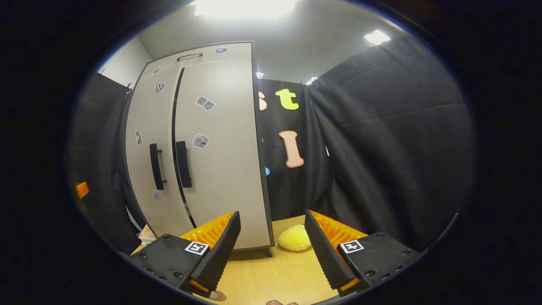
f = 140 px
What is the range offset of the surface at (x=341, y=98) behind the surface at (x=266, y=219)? 45.6cm
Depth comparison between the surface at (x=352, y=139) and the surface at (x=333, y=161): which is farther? The surface at (x=333, y=161)
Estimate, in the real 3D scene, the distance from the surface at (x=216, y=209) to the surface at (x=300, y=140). 90.7cm
